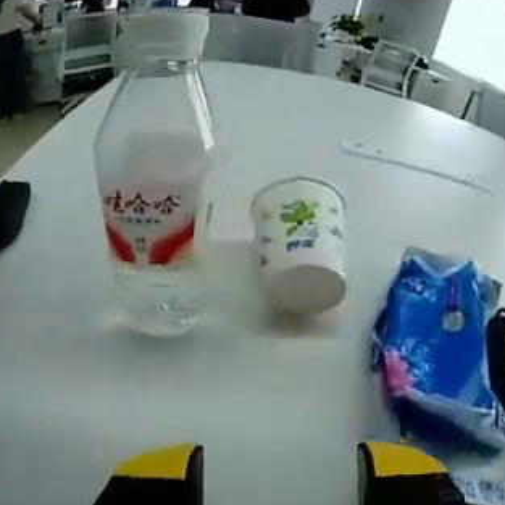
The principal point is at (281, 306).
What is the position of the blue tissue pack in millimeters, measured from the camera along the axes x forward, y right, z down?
(233, 119, 2)
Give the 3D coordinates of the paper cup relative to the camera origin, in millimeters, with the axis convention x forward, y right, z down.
(214, 11, -55)
